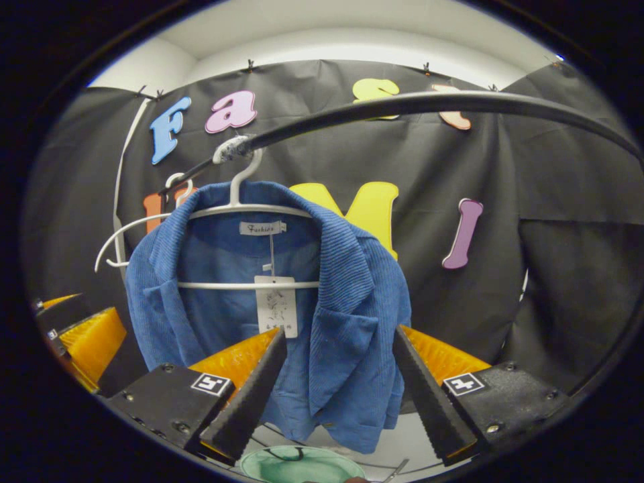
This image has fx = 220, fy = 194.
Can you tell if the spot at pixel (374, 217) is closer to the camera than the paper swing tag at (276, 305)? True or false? False.
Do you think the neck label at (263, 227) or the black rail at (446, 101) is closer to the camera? The black rail.
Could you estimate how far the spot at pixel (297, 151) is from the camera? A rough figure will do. ~64 cm.
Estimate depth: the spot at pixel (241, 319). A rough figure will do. ~27 cm.
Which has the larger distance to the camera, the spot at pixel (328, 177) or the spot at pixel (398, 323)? The spot at pixel (328, 177).
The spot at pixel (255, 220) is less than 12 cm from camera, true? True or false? False.
